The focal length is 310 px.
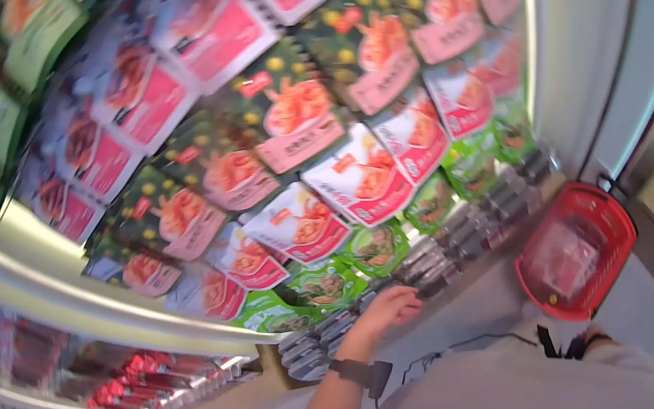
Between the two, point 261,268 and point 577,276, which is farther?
point 577,276

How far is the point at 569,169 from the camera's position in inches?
37.90

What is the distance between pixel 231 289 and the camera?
85.3 centimetres

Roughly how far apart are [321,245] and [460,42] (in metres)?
0.577

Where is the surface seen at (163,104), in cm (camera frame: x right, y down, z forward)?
(-28.5, -16.4, 45.1)

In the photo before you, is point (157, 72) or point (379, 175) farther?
point (379, 175)

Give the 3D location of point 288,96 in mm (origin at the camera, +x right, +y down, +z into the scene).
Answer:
(-68, -181, 494)

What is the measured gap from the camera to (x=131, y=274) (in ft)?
1.956

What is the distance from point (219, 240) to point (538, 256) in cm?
111.4

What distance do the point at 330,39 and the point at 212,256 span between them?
0.577 meters

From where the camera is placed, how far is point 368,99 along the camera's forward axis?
53.4 centimetres

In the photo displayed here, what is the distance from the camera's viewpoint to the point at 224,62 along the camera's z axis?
1.370 ft

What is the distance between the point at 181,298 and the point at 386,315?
1.823 feet

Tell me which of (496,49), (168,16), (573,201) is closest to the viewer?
(168,16)

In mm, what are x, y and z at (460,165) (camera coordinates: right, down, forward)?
(369, -106, 786)

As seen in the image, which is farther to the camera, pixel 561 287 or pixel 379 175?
pixel 561 287

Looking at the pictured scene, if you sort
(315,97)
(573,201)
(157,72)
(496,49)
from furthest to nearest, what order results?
1. (573,201)
2. (496,49)
3. (315,97)
4. (157,72)

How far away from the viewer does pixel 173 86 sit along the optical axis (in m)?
0.437

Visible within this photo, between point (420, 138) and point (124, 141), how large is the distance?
24.54 inches

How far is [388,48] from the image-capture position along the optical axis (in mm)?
482

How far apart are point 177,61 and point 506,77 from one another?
785 mm

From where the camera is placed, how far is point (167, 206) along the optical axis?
55.1cm

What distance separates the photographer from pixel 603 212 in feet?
2.806
